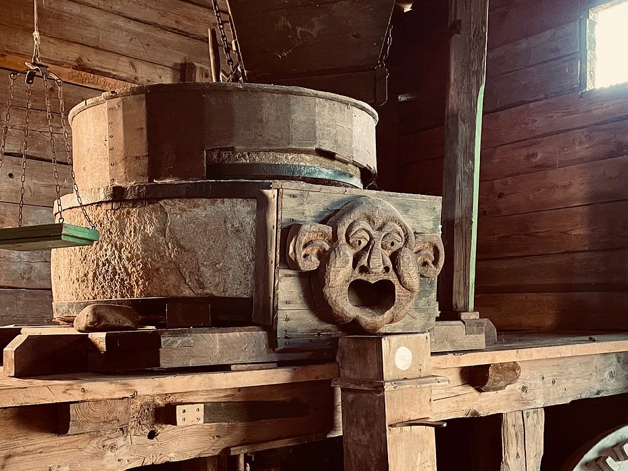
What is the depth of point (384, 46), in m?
3.748
